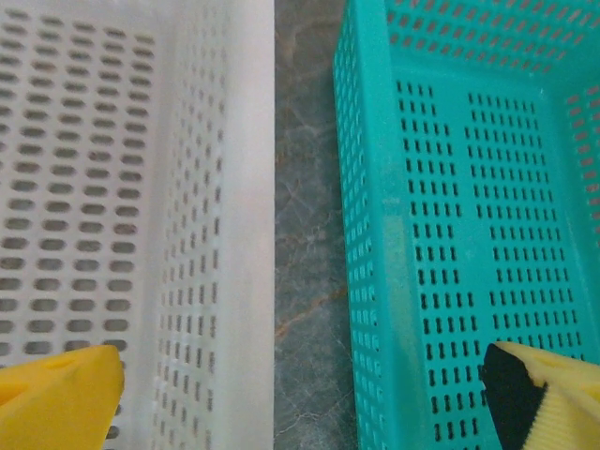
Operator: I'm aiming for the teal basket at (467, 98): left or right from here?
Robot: Right, no doubt.
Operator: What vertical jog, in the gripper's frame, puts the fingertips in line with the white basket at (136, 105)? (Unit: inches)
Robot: It's 1.7 inches up in the gripper's frame.
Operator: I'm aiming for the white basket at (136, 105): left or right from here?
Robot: Left, no doubt.
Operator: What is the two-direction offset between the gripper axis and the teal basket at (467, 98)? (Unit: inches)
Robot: Move the gripper 5.0 inches right and 1.5 inches up.
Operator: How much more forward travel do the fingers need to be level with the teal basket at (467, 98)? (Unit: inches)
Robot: The teal basket at (467, 98): 8.9 inches.
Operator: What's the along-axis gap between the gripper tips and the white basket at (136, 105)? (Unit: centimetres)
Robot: Roughly 14.5 centimetres ahead of the tips.
